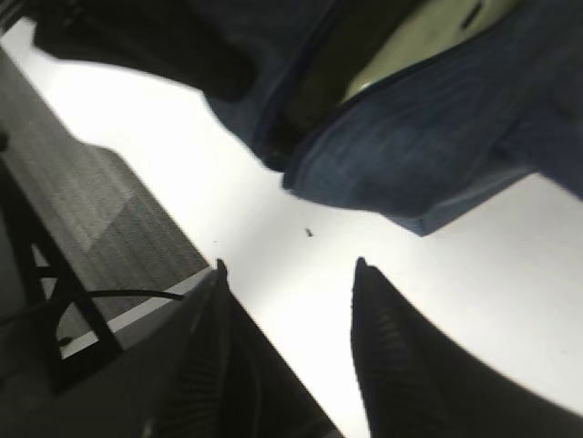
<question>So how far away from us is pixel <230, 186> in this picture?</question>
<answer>36.2 cm.</answer>
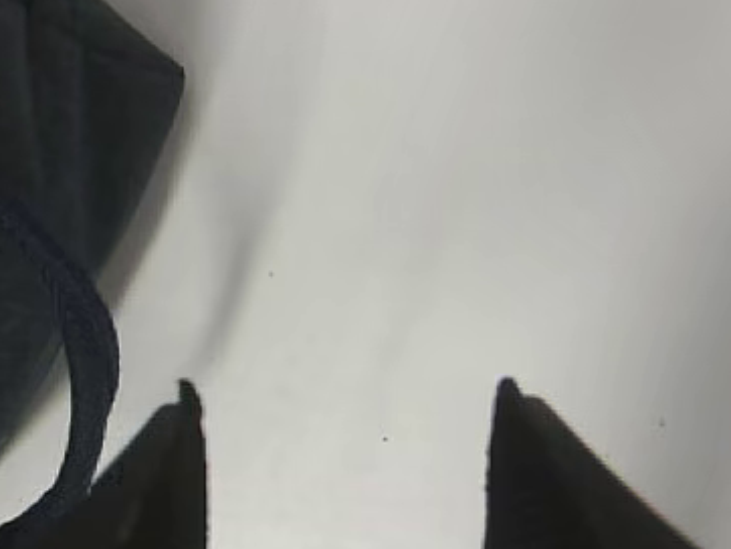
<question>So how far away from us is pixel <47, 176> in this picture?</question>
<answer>31.9 cm.</answer>
